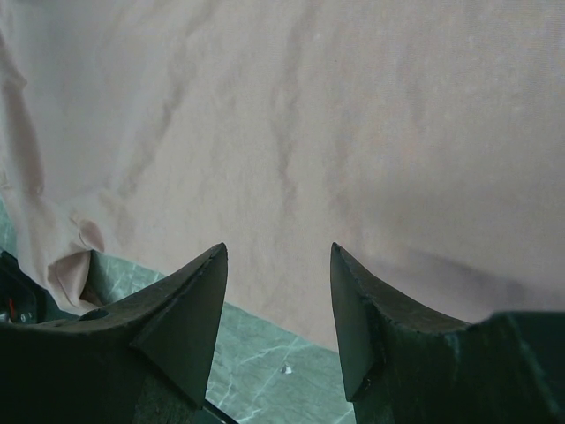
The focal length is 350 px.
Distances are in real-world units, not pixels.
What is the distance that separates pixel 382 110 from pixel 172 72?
6.29 inches

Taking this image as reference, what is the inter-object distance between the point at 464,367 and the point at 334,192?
163mm

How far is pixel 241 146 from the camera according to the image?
23.0cm

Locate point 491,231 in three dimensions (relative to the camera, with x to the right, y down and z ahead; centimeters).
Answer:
(9.5, 1.0, 16.2)

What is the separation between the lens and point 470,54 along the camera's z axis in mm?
156

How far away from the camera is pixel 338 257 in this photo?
0.414 feet

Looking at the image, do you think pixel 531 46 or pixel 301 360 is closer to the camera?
pixel 531 46

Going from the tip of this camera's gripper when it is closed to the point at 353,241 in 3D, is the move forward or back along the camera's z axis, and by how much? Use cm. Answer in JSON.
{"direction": "forward", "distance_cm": 5.0}

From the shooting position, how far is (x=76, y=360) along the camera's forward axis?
4.9cm

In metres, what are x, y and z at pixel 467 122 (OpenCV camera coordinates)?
(0.083, -0.041, 0.161)

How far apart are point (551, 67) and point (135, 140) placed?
276 mm

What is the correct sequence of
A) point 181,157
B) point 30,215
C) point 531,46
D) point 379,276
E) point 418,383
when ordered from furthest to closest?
point 30,215 → point 181,157 → point 379,276 → point 531,46 → point 418,383

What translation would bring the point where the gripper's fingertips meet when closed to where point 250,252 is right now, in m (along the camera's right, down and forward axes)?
(-0.022, 0.010, 0.091)

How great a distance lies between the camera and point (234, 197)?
240 millimetres

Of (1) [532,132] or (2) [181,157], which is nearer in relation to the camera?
(1) [532,132]

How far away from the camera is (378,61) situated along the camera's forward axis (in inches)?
6.96

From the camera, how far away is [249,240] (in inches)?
9.40

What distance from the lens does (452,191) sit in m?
0.17

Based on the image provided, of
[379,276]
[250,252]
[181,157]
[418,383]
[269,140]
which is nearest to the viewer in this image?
[418,383]

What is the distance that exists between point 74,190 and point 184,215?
15.7cm

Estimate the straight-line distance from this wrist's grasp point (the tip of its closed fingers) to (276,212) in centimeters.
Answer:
7.7

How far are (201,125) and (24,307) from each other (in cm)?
38.2

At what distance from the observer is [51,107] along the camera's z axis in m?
0.34

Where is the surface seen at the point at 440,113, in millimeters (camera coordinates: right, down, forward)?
(73, -46, 166)

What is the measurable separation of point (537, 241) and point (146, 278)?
0.951 feet

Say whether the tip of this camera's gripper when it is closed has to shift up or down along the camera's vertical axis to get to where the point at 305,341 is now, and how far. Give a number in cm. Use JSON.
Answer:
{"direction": "down", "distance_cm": 6.8}

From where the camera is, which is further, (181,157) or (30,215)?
(30,215)
